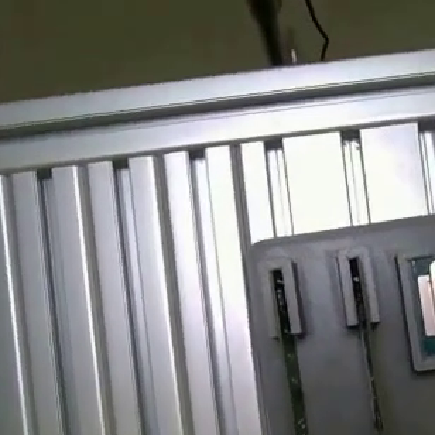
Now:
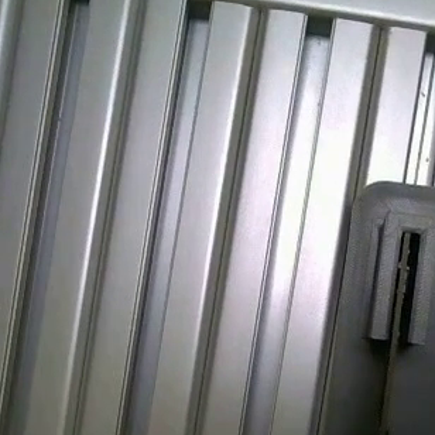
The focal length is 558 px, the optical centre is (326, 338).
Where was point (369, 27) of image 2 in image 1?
[227, 148]
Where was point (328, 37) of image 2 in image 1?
[204, 160]
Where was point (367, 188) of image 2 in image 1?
[252, 247]
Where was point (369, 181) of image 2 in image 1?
[252, 242]
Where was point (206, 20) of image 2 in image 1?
[127, 169]
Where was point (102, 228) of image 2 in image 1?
[97, 316]
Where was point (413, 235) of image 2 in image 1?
[277, 271]
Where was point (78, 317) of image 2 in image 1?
[97, 376]
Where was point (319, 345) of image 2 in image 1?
[250, 351]
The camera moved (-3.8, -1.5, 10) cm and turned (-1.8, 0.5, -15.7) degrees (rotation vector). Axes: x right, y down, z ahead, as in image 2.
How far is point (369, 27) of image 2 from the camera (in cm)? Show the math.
Same point in image 1: (227, 148)
Lens distortion: small
Without the rotation = (227, 148) rotated by (1.8, -0.5, 15.7) degrees = (279, 107)
Parallax in x = 279 - 369 = -90 px
Pixels from centre = 279 - 326 = -47 px
Depth = (focal length * move right - pixels from centre * move ahead) / parallax = (558 * (-3.8) - (-47) * 10) / (-90) = (-2120.4 - (-470)) / (-90) = -1650.4 / (-90) = 18.3 cm
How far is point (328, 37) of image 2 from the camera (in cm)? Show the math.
Same point in image 1: (204, 160)
Lens distortion: small
Without the rotation = (204, 160) rotated by (1.8, -0.5, 15.7) degrees = (253, 113)
Parallax in y = 113 - 37 = 76 px
Pixels from centre = 113 - 338 = -225 px
Depth = (focal length * move down - pixels from centre * move ahead) / parallax = (558 * (-1.5) - (-225) * 10) / 76 = (-837 - (-2250)) / 76 = 1413 / 76 = 18.6 cm
